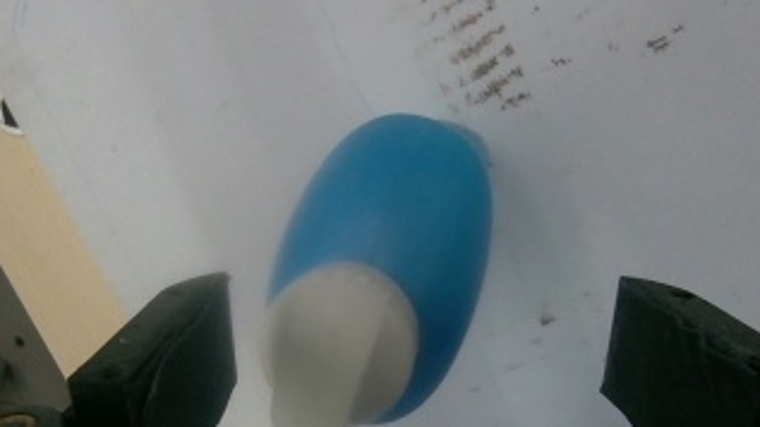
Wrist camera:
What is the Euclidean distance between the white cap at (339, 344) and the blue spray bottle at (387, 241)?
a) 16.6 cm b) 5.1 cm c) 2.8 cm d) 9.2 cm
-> c)
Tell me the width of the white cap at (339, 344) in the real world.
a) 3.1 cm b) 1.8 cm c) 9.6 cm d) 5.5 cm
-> a)
